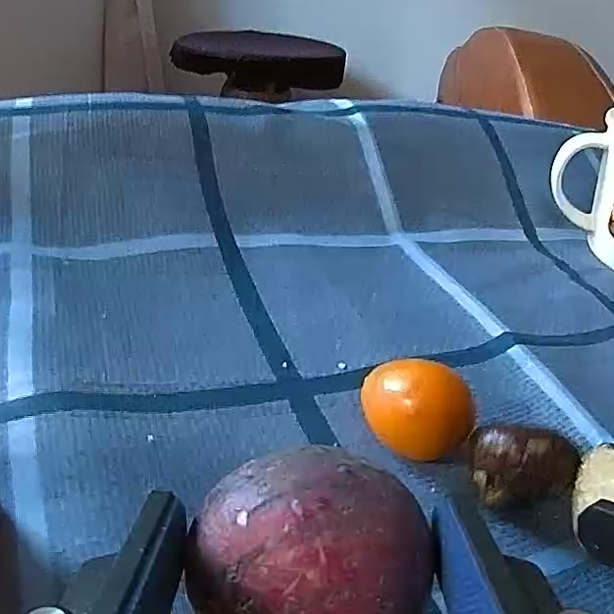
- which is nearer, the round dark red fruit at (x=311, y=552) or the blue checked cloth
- the round dark red fruit
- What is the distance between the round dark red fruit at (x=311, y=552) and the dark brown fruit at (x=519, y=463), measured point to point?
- 10.2 cm
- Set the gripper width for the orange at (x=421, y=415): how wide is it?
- 3.8 cm
